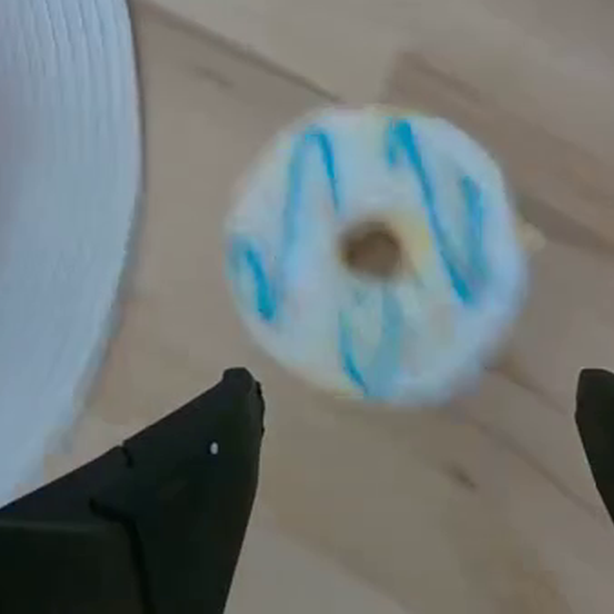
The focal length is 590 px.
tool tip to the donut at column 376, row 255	57 millimetres
